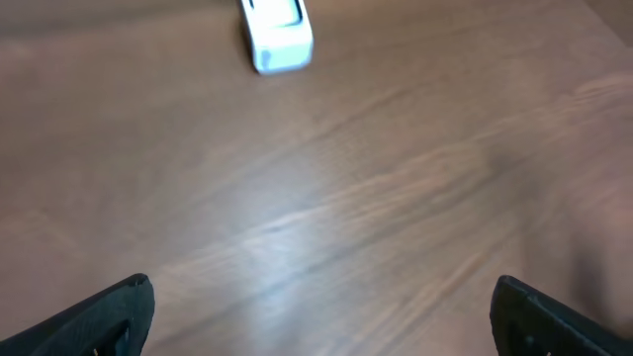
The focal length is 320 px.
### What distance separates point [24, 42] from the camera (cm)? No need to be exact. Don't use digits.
forty-three centimetres

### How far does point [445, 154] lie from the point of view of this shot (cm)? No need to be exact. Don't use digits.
fifty-one centimetres

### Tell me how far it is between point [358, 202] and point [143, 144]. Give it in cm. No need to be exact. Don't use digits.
twenty-nine centimetres

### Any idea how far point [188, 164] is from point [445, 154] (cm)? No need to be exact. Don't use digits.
thirty-eight centimetres

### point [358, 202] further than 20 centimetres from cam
yes

